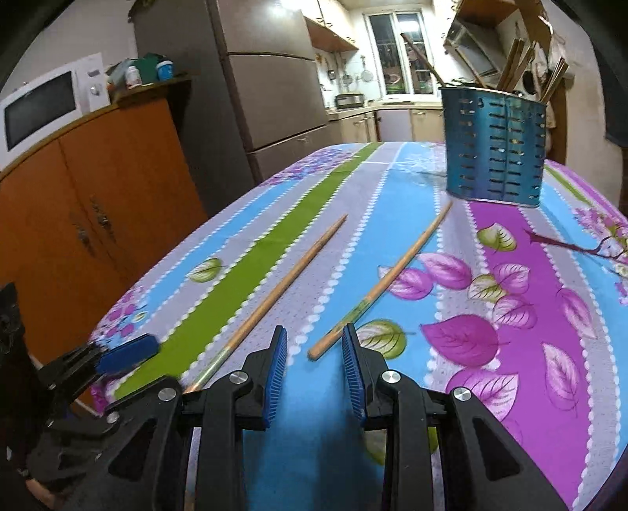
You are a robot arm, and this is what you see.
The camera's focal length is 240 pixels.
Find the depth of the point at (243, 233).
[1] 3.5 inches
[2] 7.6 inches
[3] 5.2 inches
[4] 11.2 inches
4
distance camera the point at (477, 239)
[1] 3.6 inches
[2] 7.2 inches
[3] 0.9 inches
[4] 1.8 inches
2
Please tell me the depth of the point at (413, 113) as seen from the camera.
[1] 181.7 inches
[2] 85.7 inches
2
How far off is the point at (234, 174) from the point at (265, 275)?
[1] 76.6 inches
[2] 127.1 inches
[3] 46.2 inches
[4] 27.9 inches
4
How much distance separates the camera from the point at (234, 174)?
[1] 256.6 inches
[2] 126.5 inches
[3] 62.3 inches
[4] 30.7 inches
4
